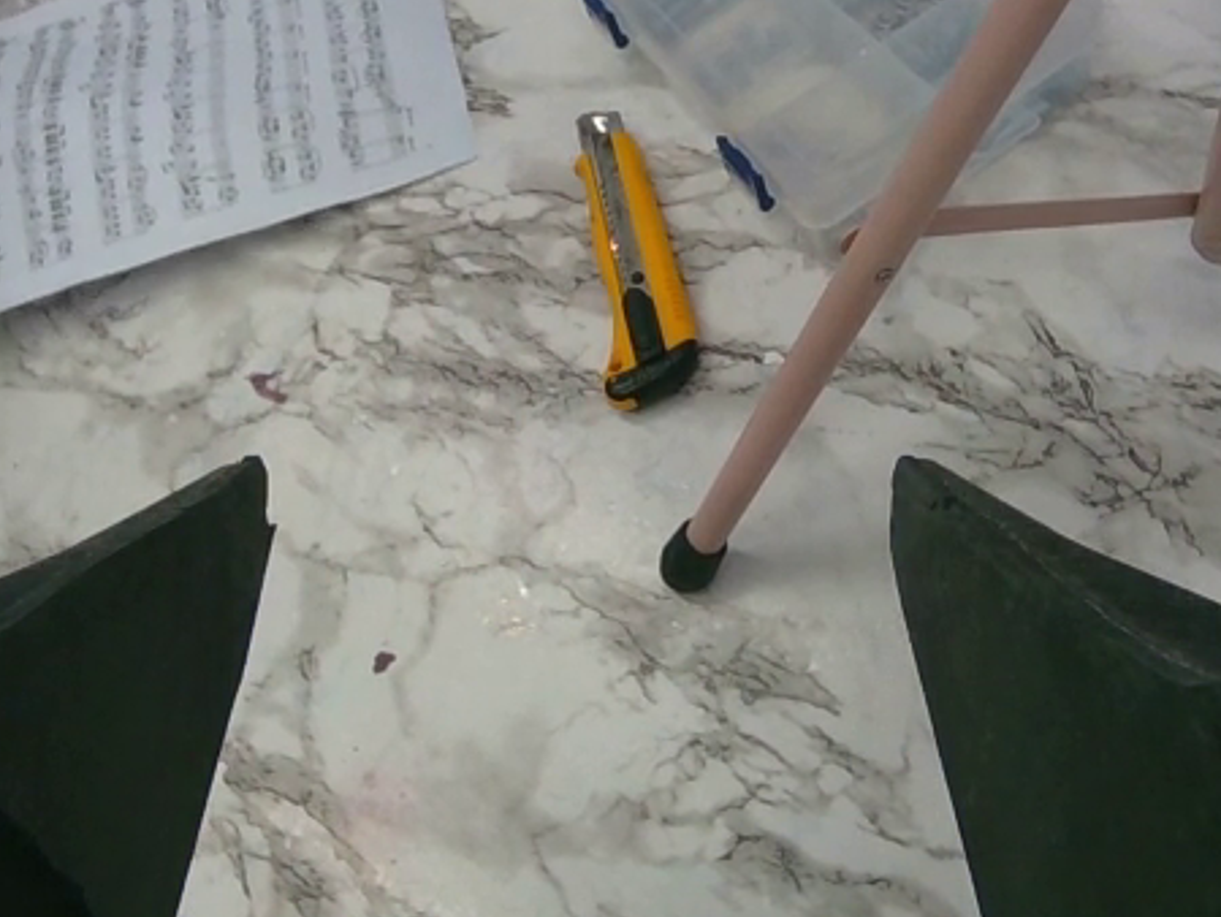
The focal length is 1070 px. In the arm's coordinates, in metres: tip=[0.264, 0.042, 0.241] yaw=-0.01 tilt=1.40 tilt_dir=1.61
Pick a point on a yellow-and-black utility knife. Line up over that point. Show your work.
Yellow-and-black utility knife: pixel (652, 359)
Going straight down, the gripper lands at: (821, 748)
Error right in the image ≈ -0.046 m
Error up in the image ≈ 0.140 m
Image right, in the arm's axes = (cos(yaw), sin(yaw)) = (cos(-0.01), sin(-0.01)) = (1.000, -0.010)
Image up, in the arm's axes = (-sin(yaw), cos(yaw)) = (0.010, 1.000)
Move = error right · image right + error up · image up = -0.046 · (1.000, -0.010) + 0.140 · (0.010, 1.000) = (-0.045, 0.140) m
Goal = tip + move = (0.264, 0.042) + (-0.045, 0.140) = (0.219, 0.182) m
Distance to move = √((-0.045)² + 0.140²) = 0.147 m
Already lined up (within 0.02 m)? 0.147 ≥ 0.02, so no
